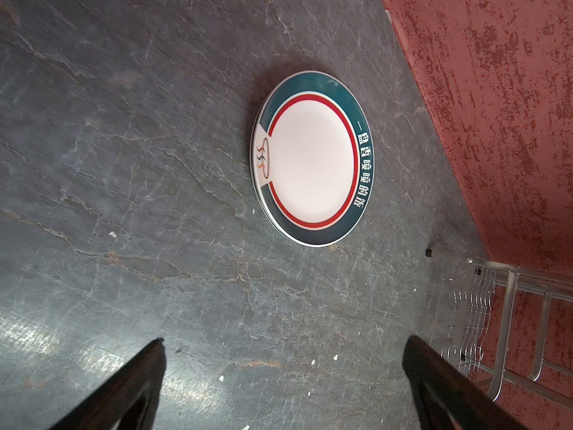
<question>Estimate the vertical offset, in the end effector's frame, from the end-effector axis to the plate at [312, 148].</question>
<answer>Approximately 1.5 cm up.</answer>
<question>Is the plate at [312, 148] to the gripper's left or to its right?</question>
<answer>My answer: right.</answer>
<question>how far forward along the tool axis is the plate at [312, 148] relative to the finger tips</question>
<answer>Close to 26.1 cm.</answer>
